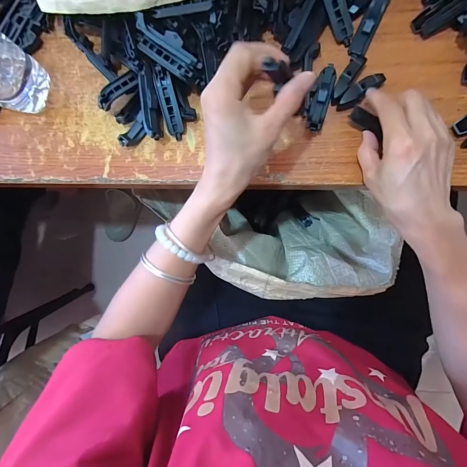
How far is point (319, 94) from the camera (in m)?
0.298
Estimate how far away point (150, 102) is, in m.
0.307
